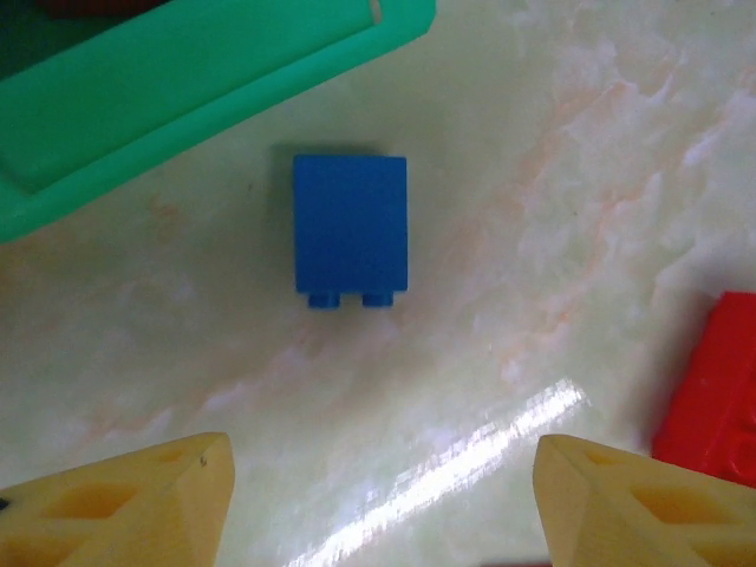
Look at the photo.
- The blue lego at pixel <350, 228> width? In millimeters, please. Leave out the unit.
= 32
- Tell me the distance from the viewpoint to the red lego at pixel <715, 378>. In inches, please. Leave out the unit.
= 6
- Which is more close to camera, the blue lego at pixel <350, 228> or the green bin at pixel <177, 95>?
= green bin
